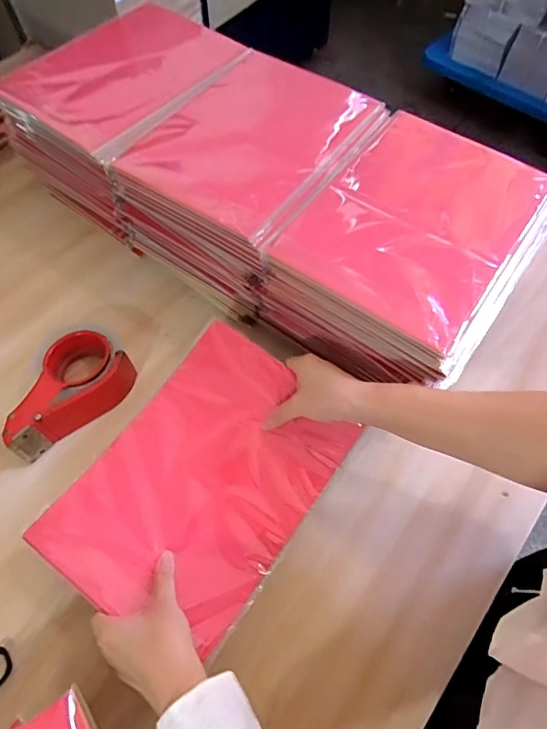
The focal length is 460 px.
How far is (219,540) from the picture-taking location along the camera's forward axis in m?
0.466

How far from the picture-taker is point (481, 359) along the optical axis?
605 mm

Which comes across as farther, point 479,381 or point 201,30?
point 201,30

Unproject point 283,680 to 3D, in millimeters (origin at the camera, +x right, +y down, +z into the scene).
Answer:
(10, 308, 452)

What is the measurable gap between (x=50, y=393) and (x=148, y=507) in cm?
19.1

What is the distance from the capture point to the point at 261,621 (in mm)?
473

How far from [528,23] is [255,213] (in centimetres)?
215.5

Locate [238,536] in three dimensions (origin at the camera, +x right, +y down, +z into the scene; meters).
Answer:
(-0.036, 0.174, 0.469)

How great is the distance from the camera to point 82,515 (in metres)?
0.457

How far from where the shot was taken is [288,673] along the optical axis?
0.455 metres

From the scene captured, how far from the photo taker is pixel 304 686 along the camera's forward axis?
45.2 cm

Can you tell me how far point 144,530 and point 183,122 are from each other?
0.503 metres

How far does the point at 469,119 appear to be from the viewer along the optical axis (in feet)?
6.858

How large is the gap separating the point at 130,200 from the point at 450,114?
2005 millimetres

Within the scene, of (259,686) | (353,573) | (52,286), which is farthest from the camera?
(52,286)

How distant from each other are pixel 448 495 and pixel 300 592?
7.68 inches

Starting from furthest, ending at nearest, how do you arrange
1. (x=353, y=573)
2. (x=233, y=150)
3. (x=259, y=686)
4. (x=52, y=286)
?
1. (x=52, y=286)
2. (x=233, y=150)
3. (x=353, y=573)
4. (x=259, y=686)

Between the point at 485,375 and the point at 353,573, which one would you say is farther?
the point at 485,375

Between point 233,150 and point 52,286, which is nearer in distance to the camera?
point 233,150

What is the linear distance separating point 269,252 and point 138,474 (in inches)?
10.69

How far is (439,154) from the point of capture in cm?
57.4

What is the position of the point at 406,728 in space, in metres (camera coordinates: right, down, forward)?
(0.126, 0.344, 0.438)

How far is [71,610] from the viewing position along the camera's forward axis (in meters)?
0.484
